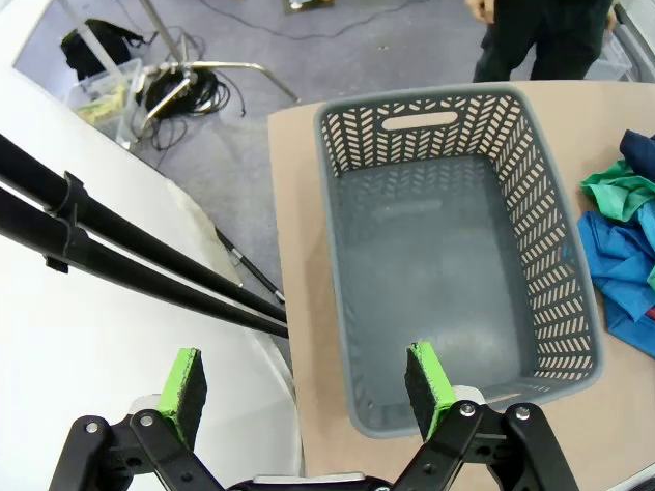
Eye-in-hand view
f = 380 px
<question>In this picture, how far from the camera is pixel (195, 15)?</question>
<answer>1.912 m</answer>
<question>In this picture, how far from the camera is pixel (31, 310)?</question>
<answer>0.399 m</answer>
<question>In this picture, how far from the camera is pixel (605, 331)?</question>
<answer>0.369 m</answer>
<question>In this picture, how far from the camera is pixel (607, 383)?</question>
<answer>0.349 m</answer>
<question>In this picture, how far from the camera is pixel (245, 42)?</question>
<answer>1.755 m</answer>
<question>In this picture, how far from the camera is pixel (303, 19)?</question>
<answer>1.760 m</answer>
